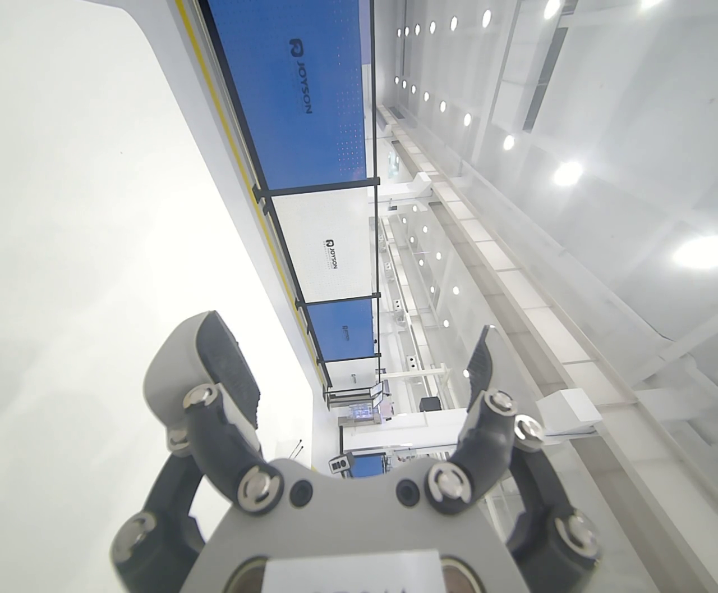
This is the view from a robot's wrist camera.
**How far is the surface at x=433, y=306 from me, looking through this camera?**
Roughly 6.37 metres.

**Depth check: which is nearer the camera, the surface at x=414, y=123 or the surface at x=607, y=77?**
The surface at x=607, y=77.

**Depth-wise, which is further back, the surface at x=590, y=477 or the surface at x=538, y=104?**
The surface at x=538, y=104.

**In terms of distance to the camera, which is greater: the surface at x=583, y=389 or the surface at x=422, y=422?**
The surface at x=422, y=422.

**Compute the norm of the vector from the surface at x=583, y=389 to the surface at x=590, y=477.**
Roughly 0.98 metres.

